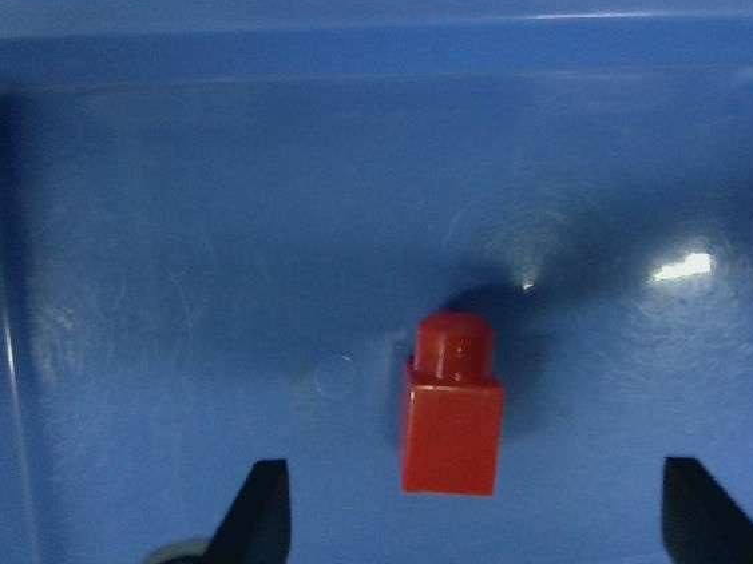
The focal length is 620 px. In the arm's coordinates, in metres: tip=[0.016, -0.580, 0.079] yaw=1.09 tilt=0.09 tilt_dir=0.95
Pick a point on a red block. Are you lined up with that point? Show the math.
Red block: at (452, 393)
Going straight down, the gripper lands at: (456, 400)
Error right in the image ≈ -0.001 m
Error up in the image ≈ 0.002 m
Image right, in the arm's axes = (cos(yaw), sin(yaw)) = (cos(1.09), sin(1.09)) = (0.462, 0.887)
Image up, in the arm's axes = (-sin(yaw), cos(yaw)) = (-0.887, 0.462)
Move = error right · image right + error up · image up = -0.001 · (0.462, 0.887) + 0.002 · (-0.887, 0.462) = (-0.002, 0.000) m
New position = tip + move = (0.016, -0.580) + (-0.002, 0.000) = (0.014, -0.580) m
Length of the move = √((-0.002)² + 0.000²) = 0.002 m
Lined up (within 0.02 m)? 0.002 < 0.02, so yes
